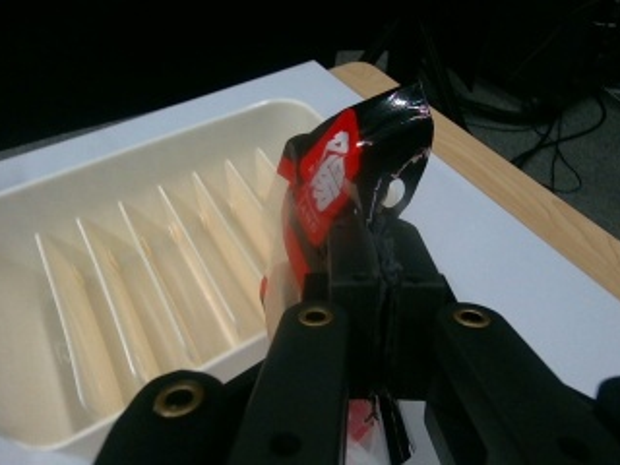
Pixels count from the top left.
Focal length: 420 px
For this image, determine the depth of the packet at (343, 179). Use mm. No need to be exact. -> 116
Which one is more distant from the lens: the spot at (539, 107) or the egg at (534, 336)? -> No egg visible.
From where this photo was taken, how far away is the tray at (99, 262)? Use mm. No need to be exact. -> 278
